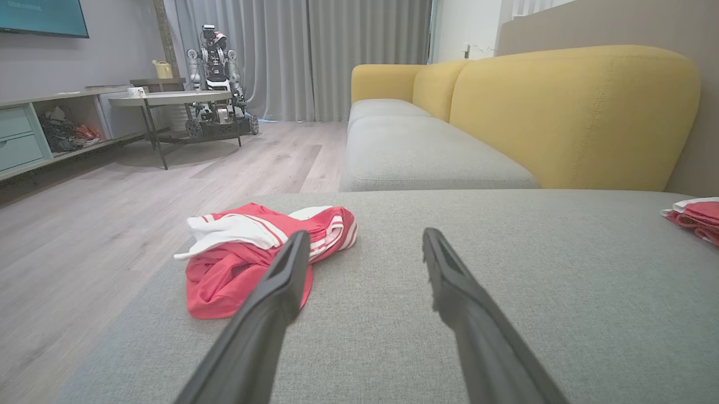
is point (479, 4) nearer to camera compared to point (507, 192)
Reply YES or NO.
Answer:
NO
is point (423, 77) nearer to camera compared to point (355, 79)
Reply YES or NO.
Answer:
YES
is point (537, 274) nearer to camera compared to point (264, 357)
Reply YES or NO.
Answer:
NO
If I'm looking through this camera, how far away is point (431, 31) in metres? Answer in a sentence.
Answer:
Point (431, 31) sits about 3.30 meters away.
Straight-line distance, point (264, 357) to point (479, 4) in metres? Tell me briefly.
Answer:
2.52 meters
